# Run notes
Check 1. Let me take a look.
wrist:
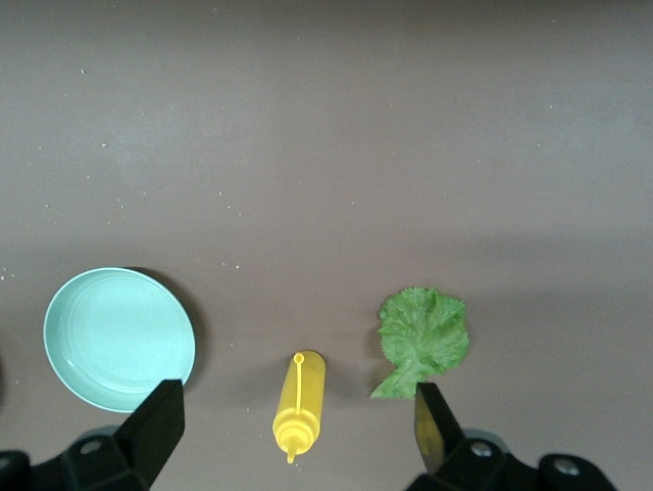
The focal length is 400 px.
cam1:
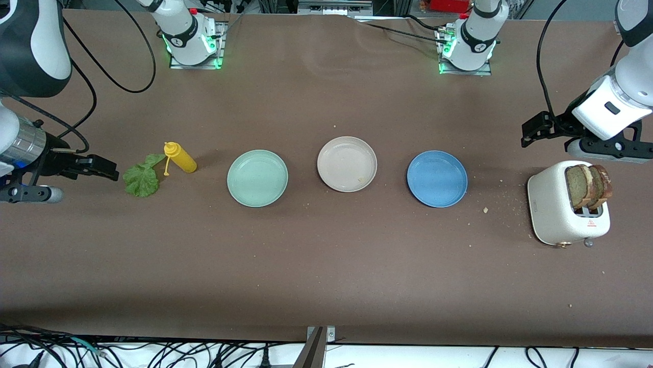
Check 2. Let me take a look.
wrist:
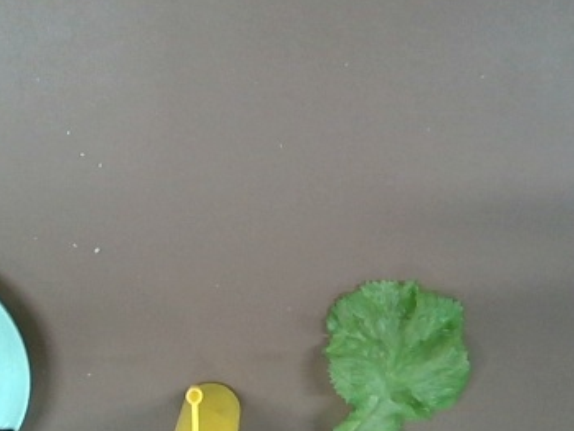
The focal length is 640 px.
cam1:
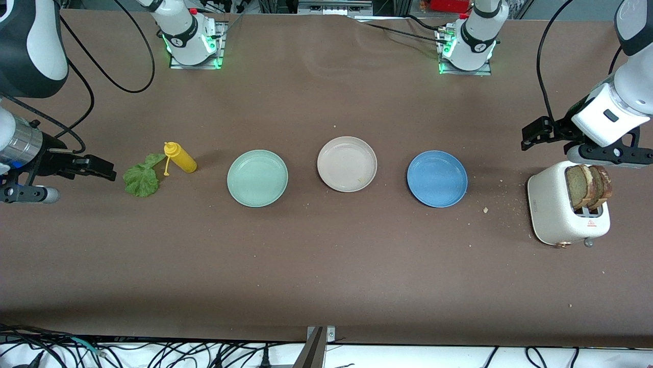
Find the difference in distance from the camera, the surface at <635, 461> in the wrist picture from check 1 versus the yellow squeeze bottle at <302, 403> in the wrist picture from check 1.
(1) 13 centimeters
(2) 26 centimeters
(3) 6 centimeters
1
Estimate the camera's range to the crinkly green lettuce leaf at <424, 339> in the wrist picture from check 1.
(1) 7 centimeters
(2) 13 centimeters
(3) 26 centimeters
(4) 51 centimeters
4
